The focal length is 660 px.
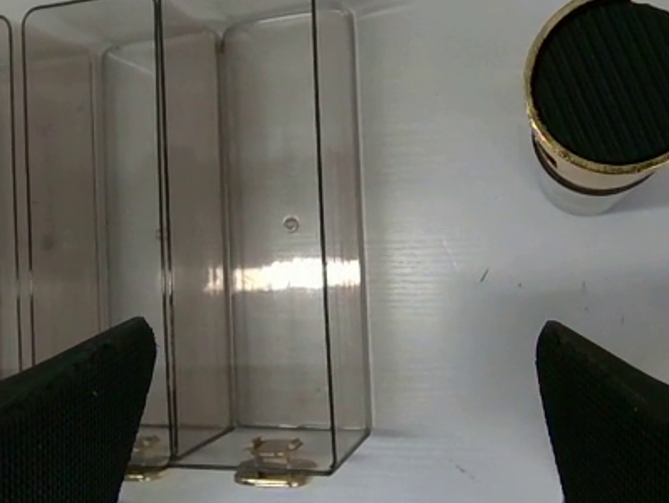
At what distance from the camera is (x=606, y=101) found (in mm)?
146

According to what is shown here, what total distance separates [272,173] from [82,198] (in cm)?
12.2

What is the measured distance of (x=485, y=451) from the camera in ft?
1.051

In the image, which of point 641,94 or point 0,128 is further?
point 0,128

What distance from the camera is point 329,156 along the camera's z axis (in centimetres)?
34.6

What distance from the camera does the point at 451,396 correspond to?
1.068ft

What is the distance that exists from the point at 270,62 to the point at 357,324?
0.148 m

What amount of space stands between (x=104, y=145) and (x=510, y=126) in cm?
23.2

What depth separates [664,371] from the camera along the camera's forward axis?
0.965 feet

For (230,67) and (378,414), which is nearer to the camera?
(378,414)

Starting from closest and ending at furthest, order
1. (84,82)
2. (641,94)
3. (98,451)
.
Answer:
(98,451), (641,94), (84,82)

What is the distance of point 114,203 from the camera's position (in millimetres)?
388

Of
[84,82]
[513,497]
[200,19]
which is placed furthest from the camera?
[84,82]

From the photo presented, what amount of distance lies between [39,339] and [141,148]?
133 millimetres

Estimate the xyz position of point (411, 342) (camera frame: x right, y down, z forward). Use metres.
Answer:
(0.039, 0.046, 0.332)

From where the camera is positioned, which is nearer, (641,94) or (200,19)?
(641,94)

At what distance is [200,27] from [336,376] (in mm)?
202

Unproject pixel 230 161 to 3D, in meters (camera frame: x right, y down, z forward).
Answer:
(-0.057, -0.049, 0.365)

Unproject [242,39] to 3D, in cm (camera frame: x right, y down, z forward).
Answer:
(-5.0, -11.6, 36.3)

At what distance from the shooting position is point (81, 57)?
39.5cm

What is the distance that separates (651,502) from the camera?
0.086m

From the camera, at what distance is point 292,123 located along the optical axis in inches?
13.91

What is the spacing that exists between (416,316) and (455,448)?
2.69 inches
